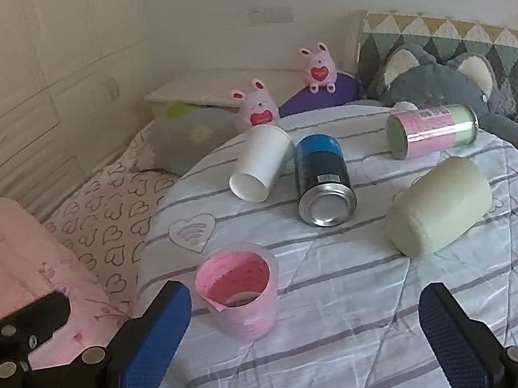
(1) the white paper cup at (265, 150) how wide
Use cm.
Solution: About 5.3 centimetres.
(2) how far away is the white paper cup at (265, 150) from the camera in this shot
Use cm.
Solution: About 42.2 centimetres.
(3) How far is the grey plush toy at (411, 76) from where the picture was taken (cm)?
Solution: About 97.7 centimetres.
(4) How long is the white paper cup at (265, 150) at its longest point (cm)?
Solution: About 10.7 centimetres.
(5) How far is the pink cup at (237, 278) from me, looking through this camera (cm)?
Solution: About 30.4 centimetres.
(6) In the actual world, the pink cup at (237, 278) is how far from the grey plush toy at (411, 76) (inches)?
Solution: About 35.7 inches.
